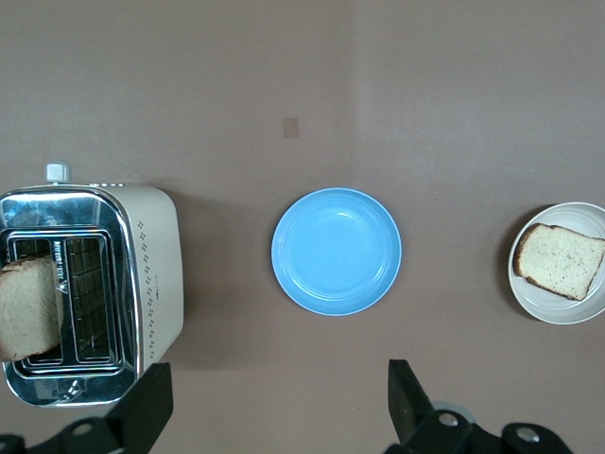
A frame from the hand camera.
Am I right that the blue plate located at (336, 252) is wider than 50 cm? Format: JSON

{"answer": false}

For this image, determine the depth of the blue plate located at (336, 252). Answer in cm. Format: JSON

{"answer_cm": 57.5}

